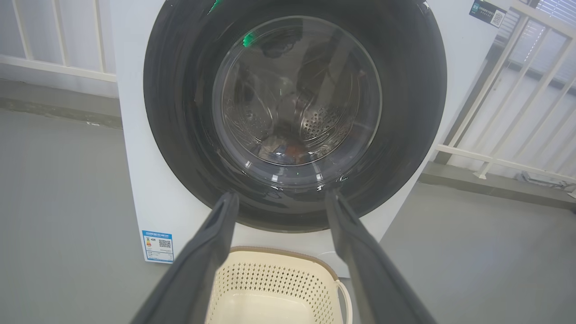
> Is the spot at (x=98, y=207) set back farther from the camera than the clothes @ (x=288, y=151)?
Yes.
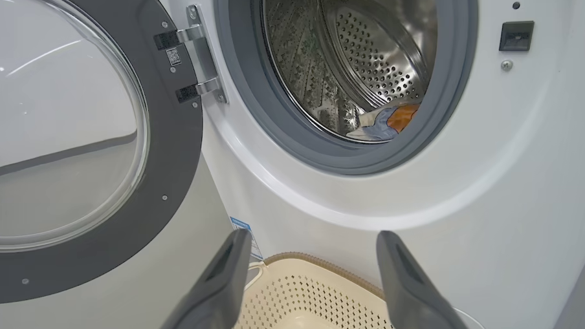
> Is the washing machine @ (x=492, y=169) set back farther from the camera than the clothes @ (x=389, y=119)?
No.
